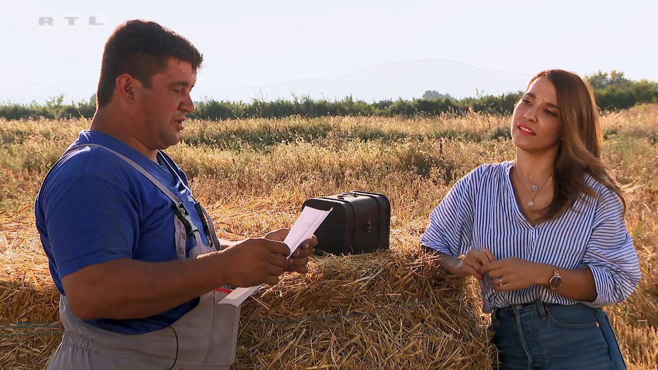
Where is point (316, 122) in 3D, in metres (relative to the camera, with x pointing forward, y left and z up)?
(16.39, 0.40, 1.94)

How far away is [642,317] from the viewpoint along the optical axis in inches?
168

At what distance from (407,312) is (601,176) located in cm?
126

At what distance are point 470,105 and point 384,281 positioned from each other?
23.1 m

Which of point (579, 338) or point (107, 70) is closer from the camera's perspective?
point (107, 70)

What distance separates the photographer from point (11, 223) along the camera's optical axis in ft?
13.2

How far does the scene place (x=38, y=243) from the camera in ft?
11.1

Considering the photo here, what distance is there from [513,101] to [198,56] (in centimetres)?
2331

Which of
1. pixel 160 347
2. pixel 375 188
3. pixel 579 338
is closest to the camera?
pixel 160 347

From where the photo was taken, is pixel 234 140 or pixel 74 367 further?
pixel 234 140

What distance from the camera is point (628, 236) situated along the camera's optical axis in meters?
2.77

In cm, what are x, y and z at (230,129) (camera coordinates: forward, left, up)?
(1527, 284, 159)

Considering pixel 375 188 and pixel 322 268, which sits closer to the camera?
pixel 322 268

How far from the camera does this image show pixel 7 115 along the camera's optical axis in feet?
75.4

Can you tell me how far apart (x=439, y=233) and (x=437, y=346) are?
2.04ft

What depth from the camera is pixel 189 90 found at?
2.21 metres

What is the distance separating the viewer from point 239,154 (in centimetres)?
1016

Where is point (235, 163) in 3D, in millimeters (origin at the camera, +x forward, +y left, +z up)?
(8898, 1571, 358)

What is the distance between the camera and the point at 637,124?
14680 mm

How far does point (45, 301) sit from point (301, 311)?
4.20 feet

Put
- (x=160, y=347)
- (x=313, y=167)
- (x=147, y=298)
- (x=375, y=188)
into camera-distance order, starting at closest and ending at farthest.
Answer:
(x=147, y=298) → (x=160, y=347) → (x=375, y=188) → (x=313, y=167)

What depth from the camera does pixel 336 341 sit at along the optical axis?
8.58 ft

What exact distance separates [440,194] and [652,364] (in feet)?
9.94
